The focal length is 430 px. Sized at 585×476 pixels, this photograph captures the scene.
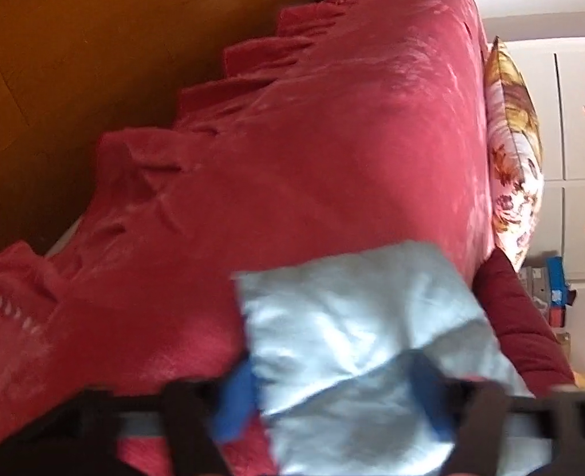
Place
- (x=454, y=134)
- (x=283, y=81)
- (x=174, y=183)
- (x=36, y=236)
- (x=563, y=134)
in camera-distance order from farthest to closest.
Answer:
(x=563, y=134)
(x=36, y=236)
(x=283, y=81)
(x=454, y=134)
(x=174, y=183)

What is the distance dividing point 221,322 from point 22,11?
21.68 inches

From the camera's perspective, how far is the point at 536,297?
2086 mm

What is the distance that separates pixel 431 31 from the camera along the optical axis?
0.447 m

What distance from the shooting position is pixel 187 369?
0.459ft

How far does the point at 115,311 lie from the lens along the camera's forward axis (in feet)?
0.561

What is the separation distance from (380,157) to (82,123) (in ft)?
1.586

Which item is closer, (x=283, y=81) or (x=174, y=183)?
(x=174, y=183)

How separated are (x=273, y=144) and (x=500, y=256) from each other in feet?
0.941

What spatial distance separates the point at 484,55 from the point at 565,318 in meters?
2.089

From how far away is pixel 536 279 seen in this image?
219.8 cm

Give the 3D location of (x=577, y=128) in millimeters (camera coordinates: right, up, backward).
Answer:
(1415, 583, -1754)

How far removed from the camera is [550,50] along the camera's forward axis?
1.572 meters

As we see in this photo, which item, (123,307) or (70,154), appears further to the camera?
(70,154)

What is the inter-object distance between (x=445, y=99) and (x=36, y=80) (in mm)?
507

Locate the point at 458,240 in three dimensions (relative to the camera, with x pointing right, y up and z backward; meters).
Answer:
(0.127, -0.001, -0.310)

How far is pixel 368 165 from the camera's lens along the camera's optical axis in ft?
0.808

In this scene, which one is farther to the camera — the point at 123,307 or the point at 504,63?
the point at 504,63

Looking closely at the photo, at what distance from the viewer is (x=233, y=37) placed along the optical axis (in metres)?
0.843

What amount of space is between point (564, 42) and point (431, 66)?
173.6cm

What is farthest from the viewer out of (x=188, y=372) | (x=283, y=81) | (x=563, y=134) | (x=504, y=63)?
(x=563, y=134)

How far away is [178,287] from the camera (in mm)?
176

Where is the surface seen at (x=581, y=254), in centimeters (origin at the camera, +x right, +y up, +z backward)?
(177.8, -7.9, -220.5)
